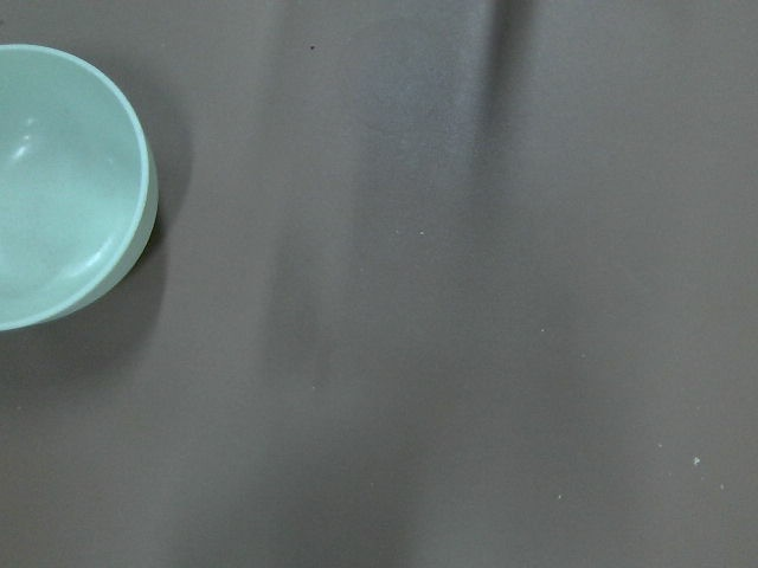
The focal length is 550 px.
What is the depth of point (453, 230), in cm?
29.8
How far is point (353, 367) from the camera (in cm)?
28.8
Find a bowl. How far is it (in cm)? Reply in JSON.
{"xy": [77, 168], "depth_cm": 30.0}
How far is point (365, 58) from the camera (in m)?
0.313
